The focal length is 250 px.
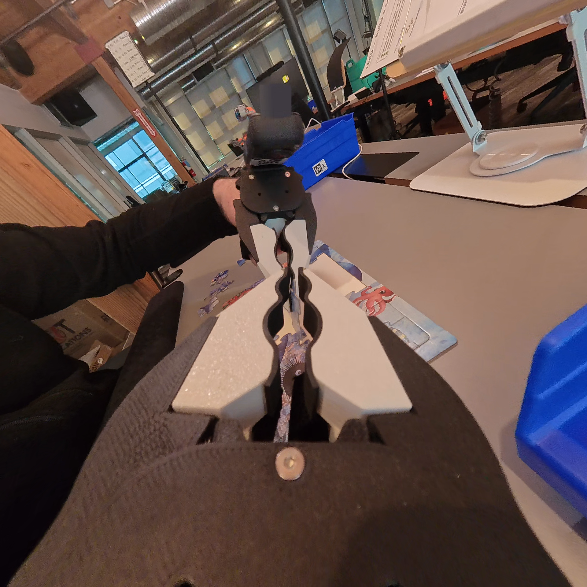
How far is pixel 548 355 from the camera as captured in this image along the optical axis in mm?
85

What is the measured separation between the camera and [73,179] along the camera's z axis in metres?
3.73

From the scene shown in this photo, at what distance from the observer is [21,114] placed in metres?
3.42

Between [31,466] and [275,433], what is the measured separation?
25.6cm

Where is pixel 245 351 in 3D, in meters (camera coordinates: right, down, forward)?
(-0.016, 0.019, 0.079)

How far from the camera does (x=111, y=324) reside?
105.48 inches

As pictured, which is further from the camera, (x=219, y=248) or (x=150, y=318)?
(x=219, y=248)

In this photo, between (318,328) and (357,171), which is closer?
(318,328)

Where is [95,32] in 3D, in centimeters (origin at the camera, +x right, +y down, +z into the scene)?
(-294.7, -388.6, 367.2)

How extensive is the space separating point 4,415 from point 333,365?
387 millimetres

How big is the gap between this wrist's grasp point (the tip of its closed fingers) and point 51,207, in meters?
0.93

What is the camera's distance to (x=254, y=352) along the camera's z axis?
0.260ft

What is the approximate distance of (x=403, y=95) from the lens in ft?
6.67

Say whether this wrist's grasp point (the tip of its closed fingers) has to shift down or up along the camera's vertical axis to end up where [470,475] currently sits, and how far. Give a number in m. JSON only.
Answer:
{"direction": "down", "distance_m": 0.053}

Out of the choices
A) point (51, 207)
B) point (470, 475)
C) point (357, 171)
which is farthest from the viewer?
point (51, 207)

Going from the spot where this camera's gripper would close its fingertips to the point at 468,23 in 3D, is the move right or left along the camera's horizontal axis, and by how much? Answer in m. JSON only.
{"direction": "right", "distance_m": 0.171}

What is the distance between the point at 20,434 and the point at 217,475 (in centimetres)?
35.4

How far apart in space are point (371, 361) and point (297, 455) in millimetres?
36

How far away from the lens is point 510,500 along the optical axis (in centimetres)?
4.8

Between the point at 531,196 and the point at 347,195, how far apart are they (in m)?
0.33

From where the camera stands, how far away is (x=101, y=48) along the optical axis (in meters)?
3.74

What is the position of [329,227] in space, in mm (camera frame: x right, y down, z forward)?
(69, -128, 474)

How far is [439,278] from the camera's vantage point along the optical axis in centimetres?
25.7

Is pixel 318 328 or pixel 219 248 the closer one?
pixel 318 328

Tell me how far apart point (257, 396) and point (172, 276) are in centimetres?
78.0

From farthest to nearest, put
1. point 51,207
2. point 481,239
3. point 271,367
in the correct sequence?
point 51,207 → point 481,239 → point 271,367

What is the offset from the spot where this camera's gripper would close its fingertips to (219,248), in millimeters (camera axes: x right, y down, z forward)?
(-225, -122, 590)
